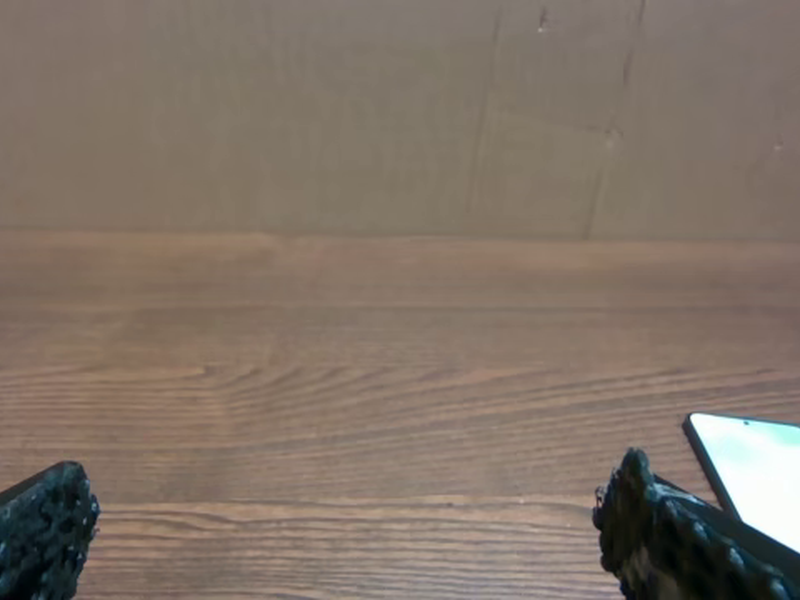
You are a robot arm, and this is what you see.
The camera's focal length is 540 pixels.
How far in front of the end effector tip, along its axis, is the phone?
161 mm.
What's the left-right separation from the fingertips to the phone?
Right 245 mm.
